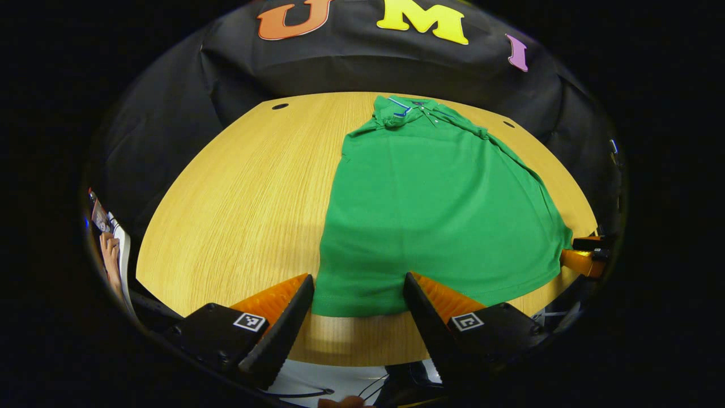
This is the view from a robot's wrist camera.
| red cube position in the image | Can't see any red cube. |
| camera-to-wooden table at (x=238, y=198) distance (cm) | 19.8 |
